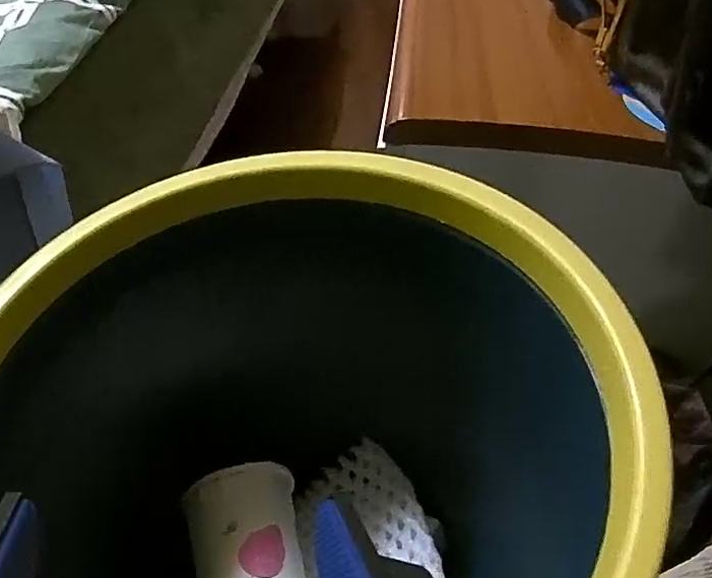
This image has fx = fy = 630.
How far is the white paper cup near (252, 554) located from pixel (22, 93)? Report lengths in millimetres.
634 mm
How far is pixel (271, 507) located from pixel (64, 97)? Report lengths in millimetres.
679 mm
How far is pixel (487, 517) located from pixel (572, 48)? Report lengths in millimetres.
484 mm
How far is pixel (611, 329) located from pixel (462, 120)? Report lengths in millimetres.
345 mm
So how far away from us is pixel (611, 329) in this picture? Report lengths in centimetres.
18 cm
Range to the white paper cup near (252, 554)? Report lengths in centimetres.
28 cm
